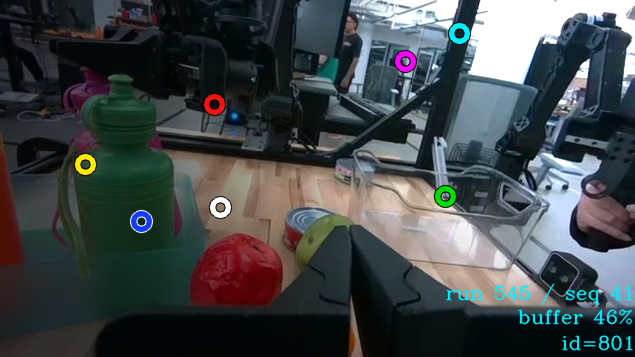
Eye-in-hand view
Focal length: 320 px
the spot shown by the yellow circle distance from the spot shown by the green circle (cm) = 64.1
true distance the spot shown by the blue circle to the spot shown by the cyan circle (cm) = 70.9
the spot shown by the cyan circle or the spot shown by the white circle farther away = spot shown by the cyan circle
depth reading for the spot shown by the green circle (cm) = 69.5
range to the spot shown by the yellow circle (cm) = 24.2
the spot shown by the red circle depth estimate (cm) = 29.3
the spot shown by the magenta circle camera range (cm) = 432.0
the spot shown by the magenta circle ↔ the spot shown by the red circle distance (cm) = 448.9
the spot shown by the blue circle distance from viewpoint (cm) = 26.1
